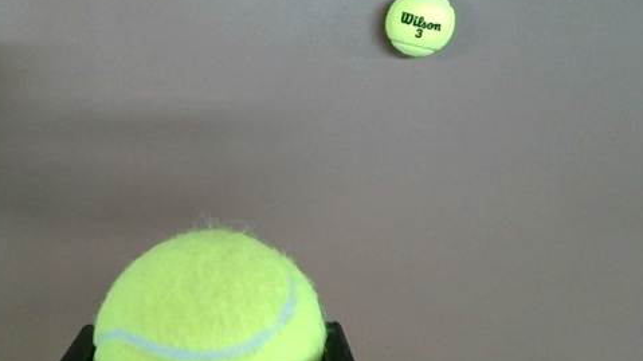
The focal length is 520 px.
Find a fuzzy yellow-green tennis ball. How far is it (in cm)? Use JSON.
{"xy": [211, 328], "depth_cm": 12.0}
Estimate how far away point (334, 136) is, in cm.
59.9
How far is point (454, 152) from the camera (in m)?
0.60
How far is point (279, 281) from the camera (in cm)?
13.5
